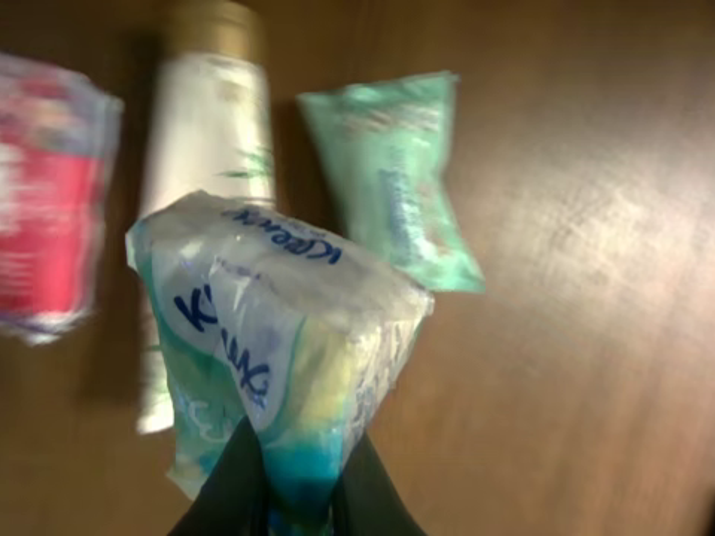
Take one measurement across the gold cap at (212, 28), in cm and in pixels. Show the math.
Actual span ≈ 5.2 cm
Endpoints: (168, 26), (260, 32)
Span in pixels = sqrt((260 - 168)^2 + (32 - 26)^2) = 92 px
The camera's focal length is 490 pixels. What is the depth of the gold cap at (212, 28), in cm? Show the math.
Distance from the camera = focal length * actual span / span in pixels = 490 * 5.2 / 92 = 27.7 cm
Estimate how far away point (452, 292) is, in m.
0.30
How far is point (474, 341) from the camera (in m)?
0.30
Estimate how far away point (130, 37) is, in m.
0.28
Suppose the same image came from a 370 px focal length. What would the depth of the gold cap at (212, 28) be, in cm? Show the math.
Distance from the camera = focal length * actual span / span in pixels = 370 * 5.2 / 92 = 20.9 cm
